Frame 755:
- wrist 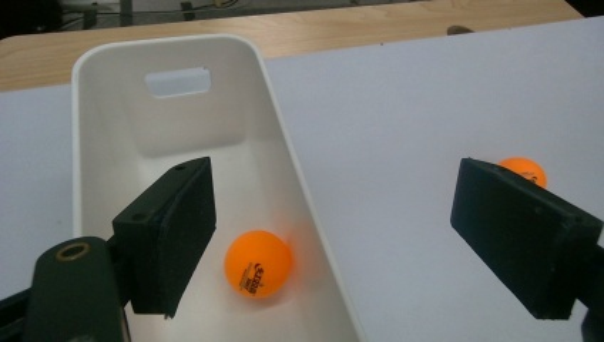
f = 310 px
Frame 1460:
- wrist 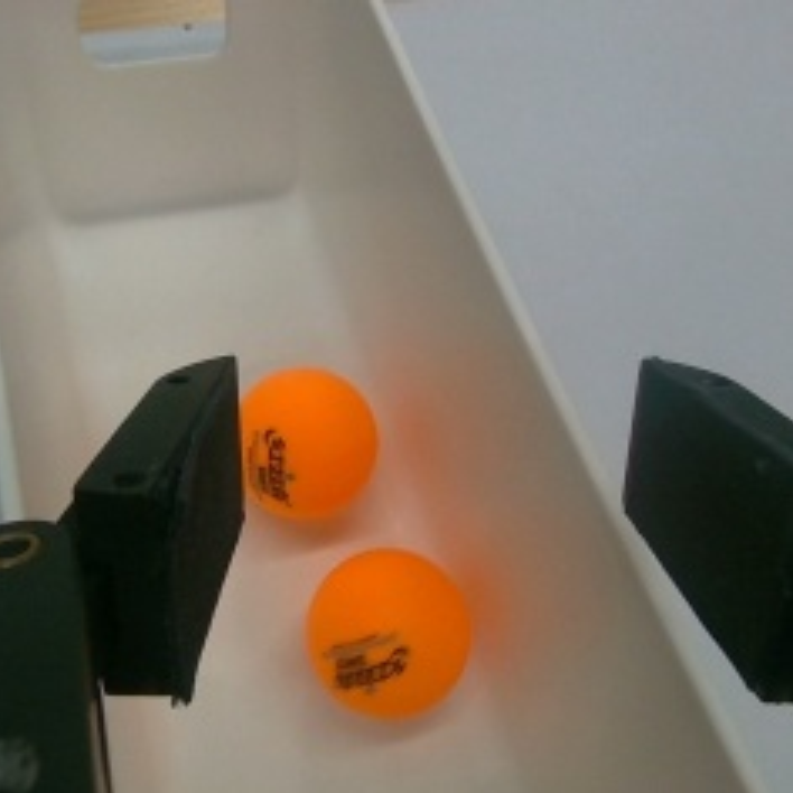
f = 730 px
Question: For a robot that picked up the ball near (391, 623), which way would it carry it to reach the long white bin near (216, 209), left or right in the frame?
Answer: Left

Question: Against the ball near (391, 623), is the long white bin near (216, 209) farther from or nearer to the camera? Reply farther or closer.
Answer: Farther

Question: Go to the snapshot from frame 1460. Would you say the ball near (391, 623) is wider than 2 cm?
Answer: Yes

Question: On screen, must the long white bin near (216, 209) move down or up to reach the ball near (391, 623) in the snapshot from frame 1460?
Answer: Down

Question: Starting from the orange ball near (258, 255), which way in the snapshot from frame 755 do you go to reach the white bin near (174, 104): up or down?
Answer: Up

